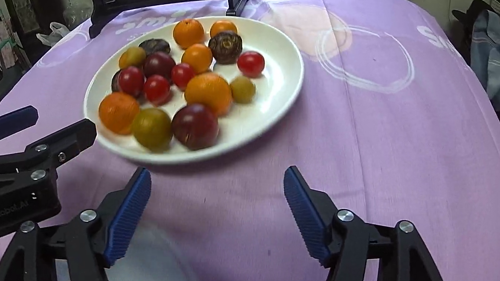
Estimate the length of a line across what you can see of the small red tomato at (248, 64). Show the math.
True span: about 3.0 cm
Opposite edges: (237, 64), (264, 64)
Span in pixels = 264 - 237 = 27 px
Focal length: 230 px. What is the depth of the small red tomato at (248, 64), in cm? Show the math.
Depth = focal length * true span / span in pixels = 230 * 3.0 / 27 = 25.6 cm
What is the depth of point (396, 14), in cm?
31.5
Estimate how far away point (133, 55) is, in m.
0.277
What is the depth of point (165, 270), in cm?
13.7
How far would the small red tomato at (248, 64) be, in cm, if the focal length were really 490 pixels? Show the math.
Depth = focal length * true span / span in pixels = 490 * 3.0 / 27 = 54.4 cm
